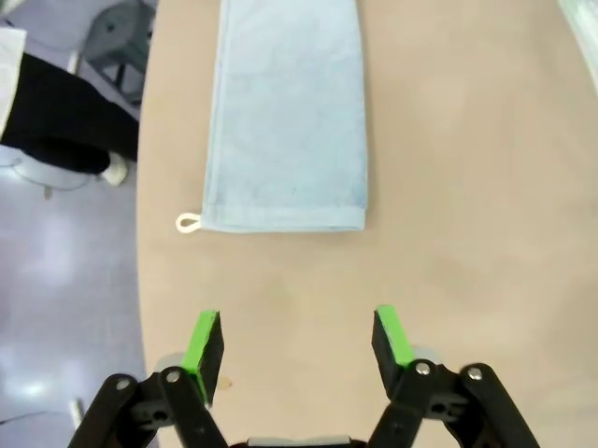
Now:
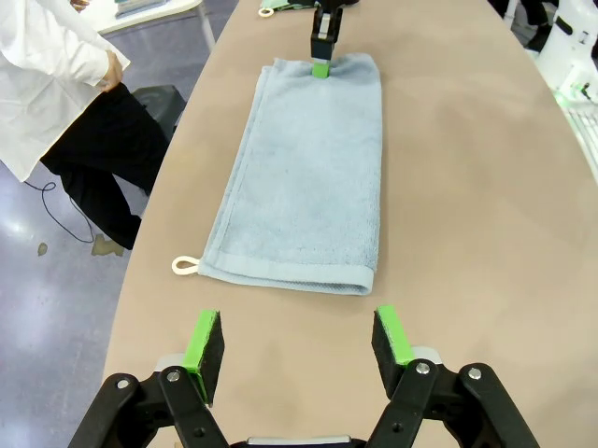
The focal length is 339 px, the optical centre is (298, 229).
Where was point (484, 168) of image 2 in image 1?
[475, 81]
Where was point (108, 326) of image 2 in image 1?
[129, 246]
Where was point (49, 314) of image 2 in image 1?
[71, 251]
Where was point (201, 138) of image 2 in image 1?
[173, 83]
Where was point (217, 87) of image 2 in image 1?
[177, 19]
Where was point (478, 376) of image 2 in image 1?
on the gripper
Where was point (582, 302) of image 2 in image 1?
[574, 227]
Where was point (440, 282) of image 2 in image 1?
[431, 212]
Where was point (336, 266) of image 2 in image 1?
[329, 205]
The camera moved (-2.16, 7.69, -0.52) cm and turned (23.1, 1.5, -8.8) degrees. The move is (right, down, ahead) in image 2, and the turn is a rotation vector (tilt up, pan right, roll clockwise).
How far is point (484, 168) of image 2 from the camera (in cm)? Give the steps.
In image 1: (475, 81)
Lens distortion: too large to triangulate
Estimated depth ≈ 36.0 cm
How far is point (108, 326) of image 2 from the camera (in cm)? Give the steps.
In image 1: (129, 246)
Lens distortion: too large to triangulate
Estimated depth ≈ 122.8 cm
